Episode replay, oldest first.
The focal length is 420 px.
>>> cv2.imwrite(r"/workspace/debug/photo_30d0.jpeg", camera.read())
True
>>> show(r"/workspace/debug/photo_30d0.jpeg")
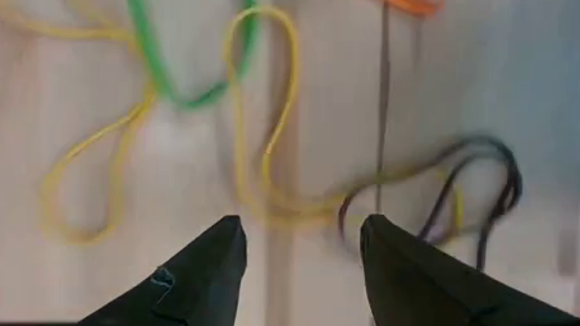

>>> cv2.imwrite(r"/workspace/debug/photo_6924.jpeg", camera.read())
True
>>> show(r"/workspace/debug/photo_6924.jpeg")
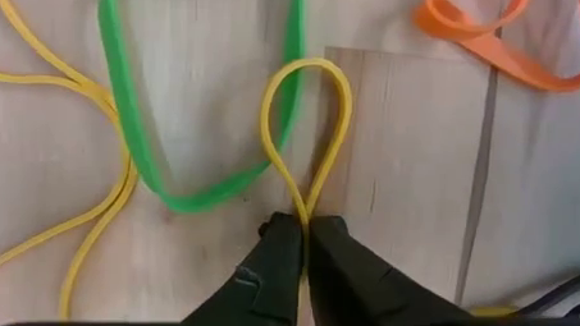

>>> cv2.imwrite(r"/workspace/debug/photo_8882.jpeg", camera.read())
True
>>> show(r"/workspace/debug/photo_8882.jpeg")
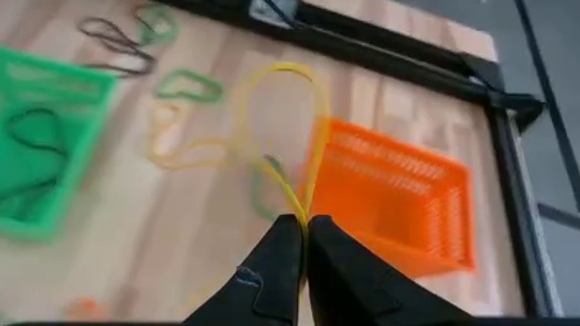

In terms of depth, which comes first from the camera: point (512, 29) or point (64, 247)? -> point (64, 247)
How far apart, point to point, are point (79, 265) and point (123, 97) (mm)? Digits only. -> 177
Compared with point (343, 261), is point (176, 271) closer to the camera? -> no
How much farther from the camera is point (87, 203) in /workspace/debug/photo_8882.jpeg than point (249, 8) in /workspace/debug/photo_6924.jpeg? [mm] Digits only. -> 236
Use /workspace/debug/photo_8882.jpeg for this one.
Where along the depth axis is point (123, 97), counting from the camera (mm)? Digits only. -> 411
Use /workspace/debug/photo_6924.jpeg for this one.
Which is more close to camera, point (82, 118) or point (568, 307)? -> point (82, 118)
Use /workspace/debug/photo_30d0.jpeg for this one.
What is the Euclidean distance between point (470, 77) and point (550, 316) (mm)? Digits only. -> 126
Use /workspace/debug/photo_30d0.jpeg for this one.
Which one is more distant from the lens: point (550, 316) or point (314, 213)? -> point (314, 213)
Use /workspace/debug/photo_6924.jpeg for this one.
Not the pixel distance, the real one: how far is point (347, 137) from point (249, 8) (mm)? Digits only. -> 40
